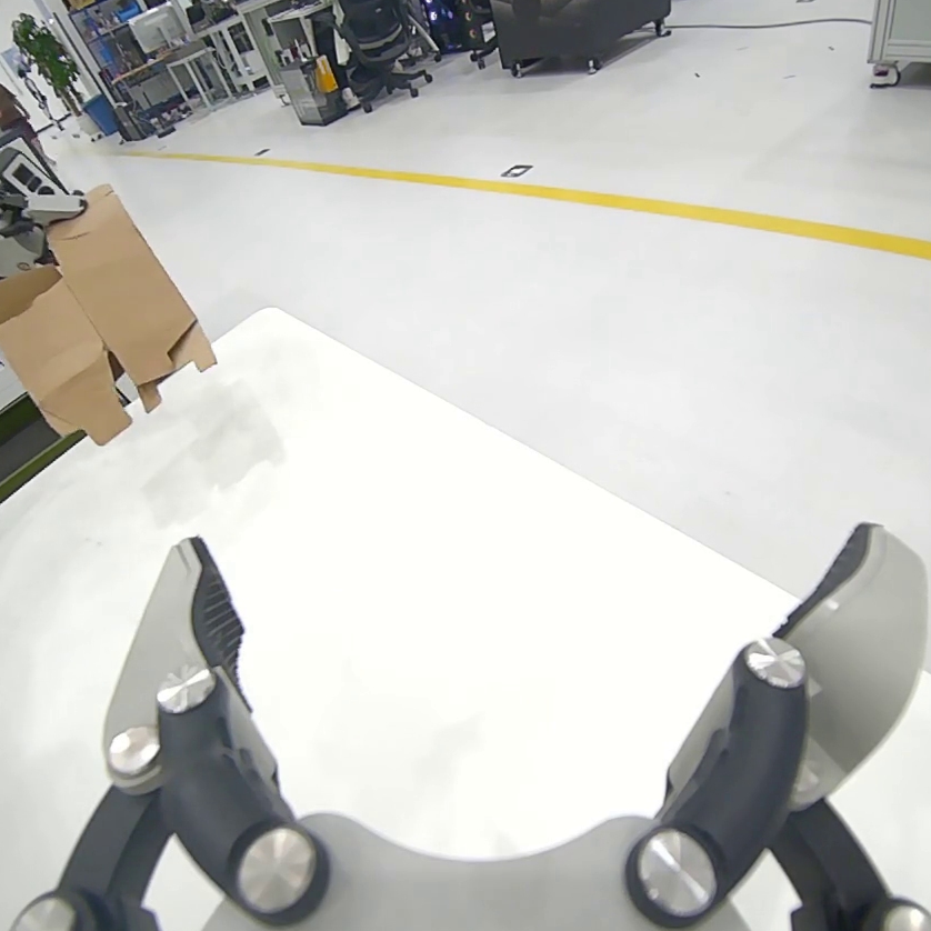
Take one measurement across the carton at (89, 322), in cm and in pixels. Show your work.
Physical span: about 15.9 cm
Opposite edges: (15, 372), (165, 272)
Apparent span = sqrt((165 - 15)^2 + (372 - 272)^2) = 180 px
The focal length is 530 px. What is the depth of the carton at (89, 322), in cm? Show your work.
Distance from the camera = focal length * physical span / apparent span = 530 * 15.9 / 180 = 46.8 cm
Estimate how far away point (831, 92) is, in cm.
209.6
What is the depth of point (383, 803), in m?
0.313
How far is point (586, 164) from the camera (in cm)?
207.3
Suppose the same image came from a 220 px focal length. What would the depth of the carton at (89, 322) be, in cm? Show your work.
Distance from the camera = focal length * physical span / apparent span = 220 * 15.9 / 180 = 19.4 cm
